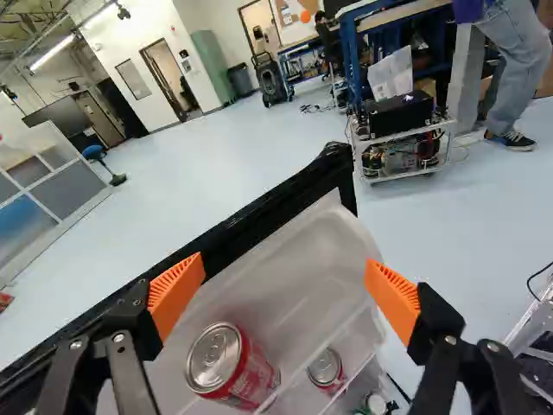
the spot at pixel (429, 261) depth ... 936 mm
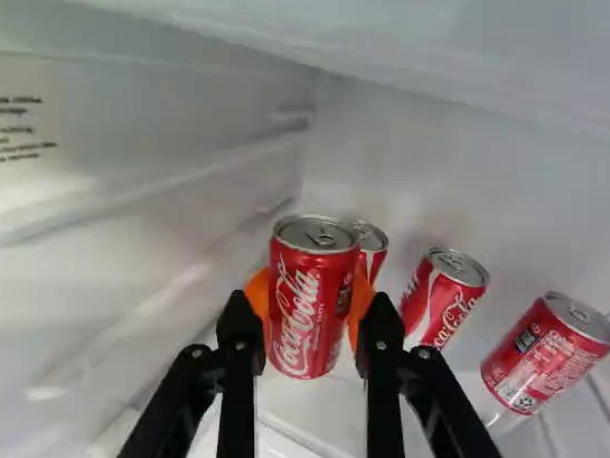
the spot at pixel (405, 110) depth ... 262 mm
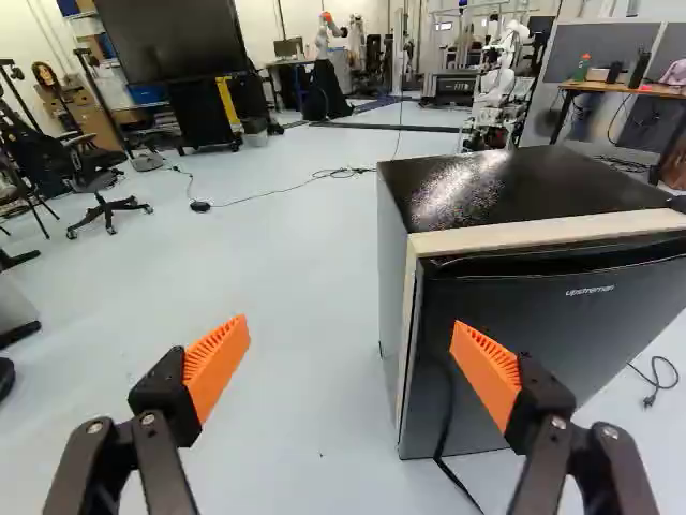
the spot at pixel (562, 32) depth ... 2217 mm
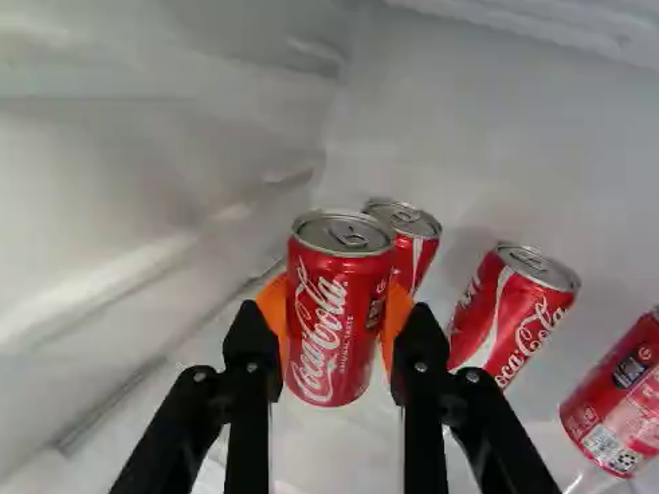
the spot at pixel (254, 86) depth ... 167 mm
